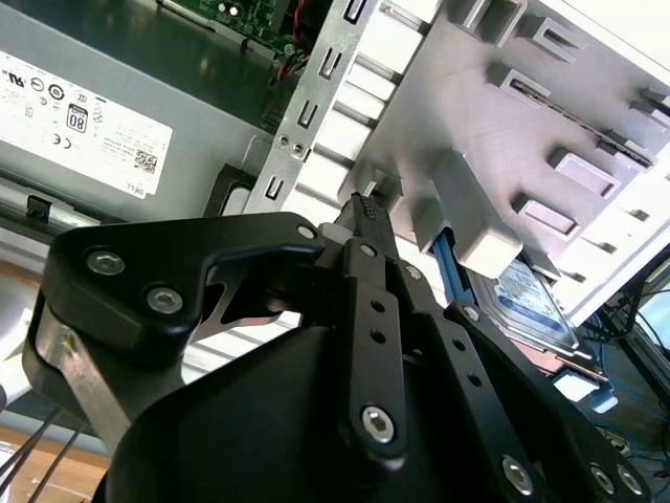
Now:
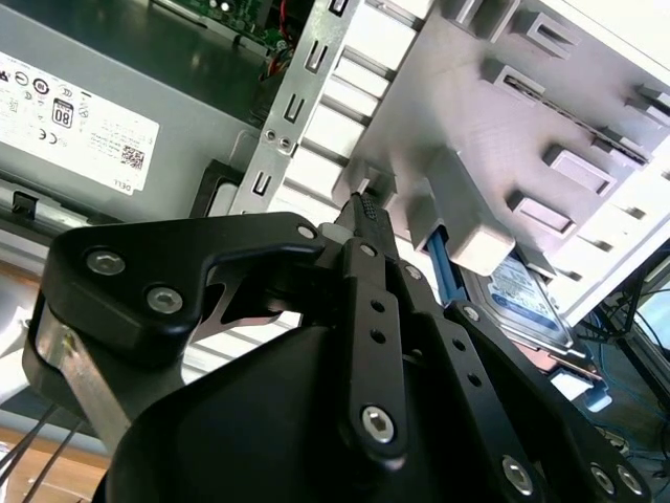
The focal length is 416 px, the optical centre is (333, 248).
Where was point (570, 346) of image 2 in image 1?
[576, 347]
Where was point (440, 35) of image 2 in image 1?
[446, 39]
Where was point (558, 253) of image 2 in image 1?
[562, 254]
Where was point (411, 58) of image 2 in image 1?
[418, 61]
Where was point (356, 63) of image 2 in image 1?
[364, 67]
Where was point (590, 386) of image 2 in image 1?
[597, 387]
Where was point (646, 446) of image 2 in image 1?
[647, 447]
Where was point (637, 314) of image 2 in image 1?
[638, 315]
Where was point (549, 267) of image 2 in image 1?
[553, 269]
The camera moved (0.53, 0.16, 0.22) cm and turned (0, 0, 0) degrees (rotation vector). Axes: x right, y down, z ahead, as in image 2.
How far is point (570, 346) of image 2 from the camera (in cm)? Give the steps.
Match in image 1: (576, 347)
Lens distortion: small
Without the rotation = (576, 347) rotated by (0, 0, 0) degrees = (576, 347)
Disparity in x = 576 - 570 = 6 px, too small to triangulate
Depth ~ 28.0 cm
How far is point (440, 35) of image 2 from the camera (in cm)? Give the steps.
Match in image 1: (446, 39)
Lens distortion: small
Without the rotation = (446, 39) rotated by (0, 0, 0) degrees = (446, 39)
Disparity in x = 446 - 440 = 6 px, too small to triangulate
Depth ~ 30.0 cm
